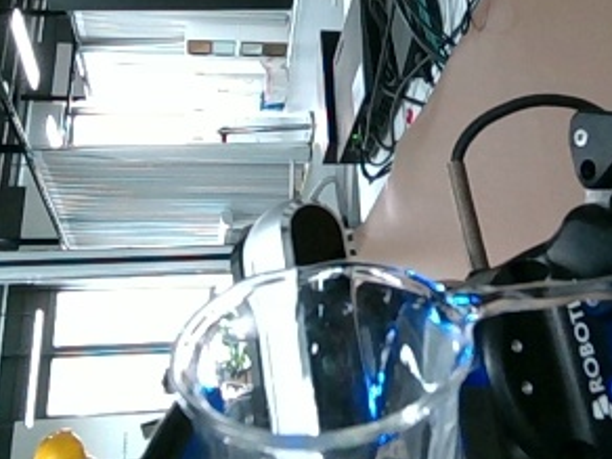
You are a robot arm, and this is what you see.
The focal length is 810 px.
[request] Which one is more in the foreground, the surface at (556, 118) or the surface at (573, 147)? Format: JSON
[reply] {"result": "surface at (573, 147)"}
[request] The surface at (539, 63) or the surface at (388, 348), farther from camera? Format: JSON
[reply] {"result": "surface at (539, 63)"}
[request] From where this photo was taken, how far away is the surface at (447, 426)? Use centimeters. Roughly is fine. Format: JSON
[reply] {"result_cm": 14}
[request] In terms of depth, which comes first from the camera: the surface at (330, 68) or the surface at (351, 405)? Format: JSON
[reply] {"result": "surface at (351, 405)"}
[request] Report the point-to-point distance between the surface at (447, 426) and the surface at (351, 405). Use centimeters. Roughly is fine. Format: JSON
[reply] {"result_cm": 3}
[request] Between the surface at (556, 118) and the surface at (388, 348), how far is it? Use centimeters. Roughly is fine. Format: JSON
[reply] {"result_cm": 46}
